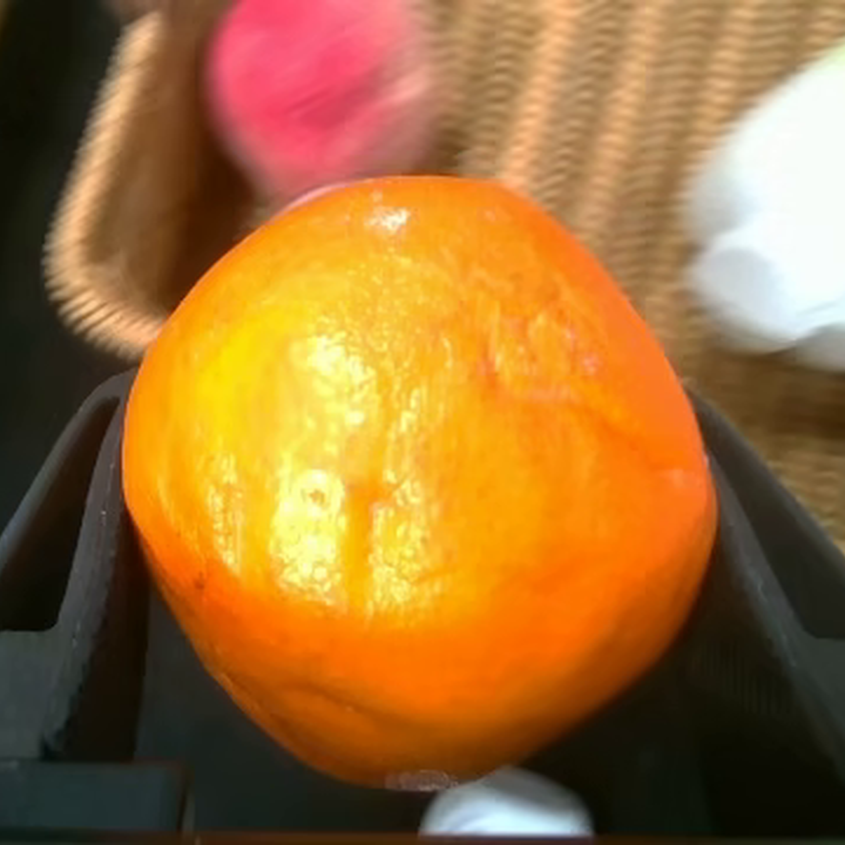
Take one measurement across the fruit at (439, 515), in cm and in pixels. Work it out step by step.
Real size ≈ 6.7 cm
Edge pixels: (244, 240), (582, 717)
Apparent size = √((582 - 244)² + (717 - 240)²) = 585 px
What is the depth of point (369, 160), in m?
0.209
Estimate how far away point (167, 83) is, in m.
0.210
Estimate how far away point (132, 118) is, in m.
0.200
